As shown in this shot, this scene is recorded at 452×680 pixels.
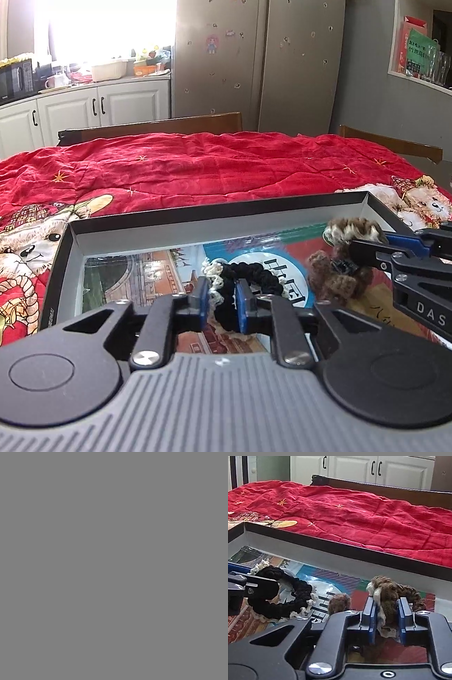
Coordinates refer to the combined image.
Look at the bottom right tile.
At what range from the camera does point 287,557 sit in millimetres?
286

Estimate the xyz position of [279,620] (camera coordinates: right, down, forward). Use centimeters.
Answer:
(-5.8, 4.8, 20.1)

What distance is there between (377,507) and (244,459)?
5.472 ft

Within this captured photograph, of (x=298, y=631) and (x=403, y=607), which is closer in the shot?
(x=298, y=631)

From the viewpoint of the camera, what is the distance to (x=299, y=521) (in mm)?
403

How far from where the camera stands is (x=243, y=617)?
0.206 m

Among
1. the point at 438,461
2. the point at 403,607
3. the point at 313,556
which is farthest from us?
the point at 438,461

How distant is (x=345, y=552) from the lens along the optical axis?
256 mm

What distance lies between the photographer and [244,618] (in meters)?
0.205

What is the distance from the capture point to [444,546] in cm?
32.5

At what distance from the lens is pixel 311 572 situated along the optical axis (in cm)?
26.2

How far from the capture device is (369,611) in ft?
0.352

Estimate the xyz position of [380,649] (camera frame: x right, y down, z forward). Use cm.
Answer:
(3.0, 6.5, 16.9)

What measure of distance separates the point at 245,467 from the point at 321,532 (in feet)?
5.611

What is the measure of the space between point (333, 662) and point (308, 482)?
82.33 inches

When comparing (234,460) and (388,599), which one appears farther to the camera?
(234,460)

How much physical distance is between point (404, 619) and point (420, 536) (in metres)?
0.274

